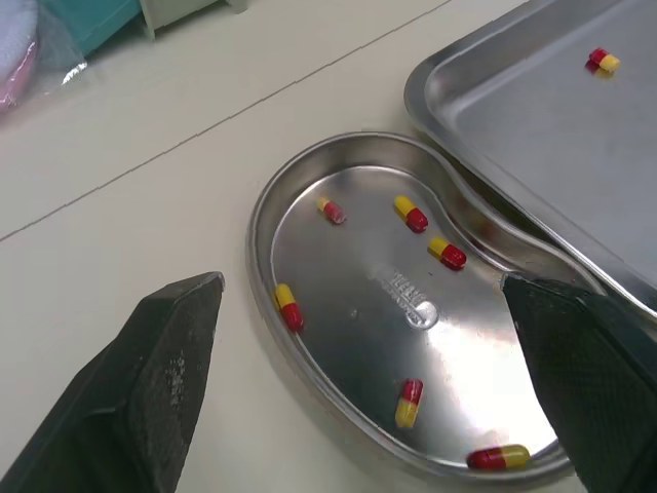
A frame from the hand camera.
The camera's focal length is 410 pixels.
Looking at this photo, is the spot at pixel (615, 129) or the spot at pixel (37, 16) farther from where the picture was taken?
Probably the spot at pixel (37, 16).

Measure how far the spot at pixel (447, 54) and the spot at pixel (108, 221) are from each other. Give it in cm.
Around 23.1 cm, point to point.

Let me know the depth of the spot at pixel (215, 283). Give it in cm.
Around 9.6 cm.

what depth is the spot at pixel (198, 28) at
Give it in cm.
The spot at pixel (198, 28) sits about 34.7 cm away.

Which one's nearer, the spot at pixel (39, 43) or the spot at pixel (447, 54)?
The spot at pixel (447, 54) sits closer.

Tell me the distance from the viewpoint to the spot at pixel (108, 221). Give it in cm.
I'd estimate 25.0 cm.

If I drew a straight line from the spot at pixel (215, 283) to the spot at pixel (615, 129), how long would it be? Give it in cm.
Best guess: 24.1 cm.

